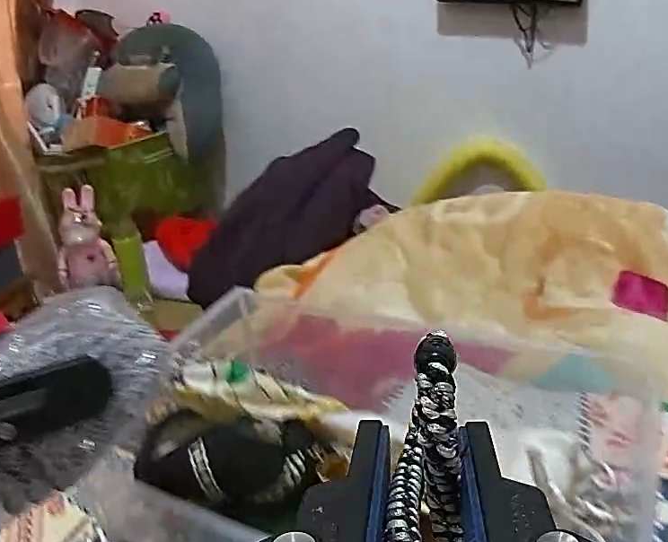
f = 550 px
Q: How much distance lies between pixel (422, 100) and pixel (64, 415), point to point in meters?
A: Around 1.56 m.
Q: How far away does pixel (603, 278) sit from the point where this was shot in meters?
A: Around 0.69 m.
Q: Camera-to-pixel (64, 415) range in meters?
A: Around 0.14 m.
Q: Say the depth of pixel (58, 87). Report lengths in meters.
A: Around 1.82 m.
Q: Which one is more in the foreground, pixel (134, 367) or pixel (491, 6)?
A: Pixel (134, 367).
Q: In the actual world, pixel (491, 6) is how far from pixel (134, 367) in meters?
A: Around 1.51 m.
Q: Please tell me the depth of pixel (62, 21) as seen from the camera. Report lengths in meters.
A: Around 1.76 m.
